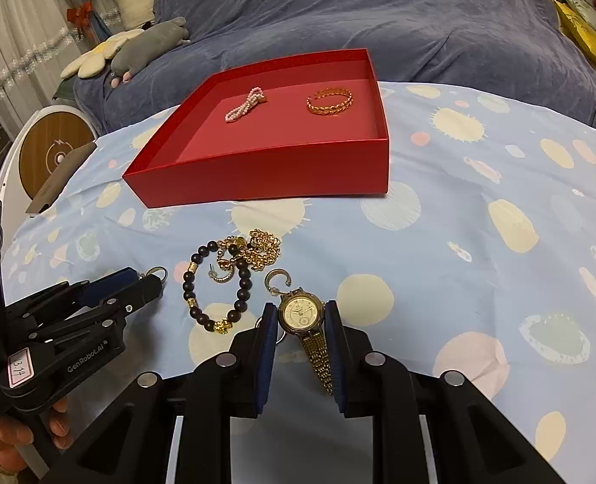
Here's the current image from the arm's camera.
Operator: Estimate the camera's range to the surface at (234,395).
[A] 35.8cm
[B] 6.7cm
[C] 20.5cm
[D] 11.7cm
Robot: [B]
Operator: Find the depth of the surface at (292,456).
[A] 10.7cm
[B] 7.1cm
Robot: [A]
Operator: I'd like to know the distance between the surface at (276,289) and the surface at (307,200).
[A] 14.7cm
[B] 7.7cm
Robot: [B]
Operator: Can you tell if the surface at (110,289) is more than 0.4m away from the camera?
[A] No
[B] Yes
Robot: [A]
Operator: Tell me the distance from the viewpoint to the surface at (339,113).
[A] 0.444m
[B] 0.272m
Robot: [B]
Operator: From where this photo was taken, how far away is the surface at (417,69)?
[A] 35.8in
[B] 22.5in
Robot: [B]
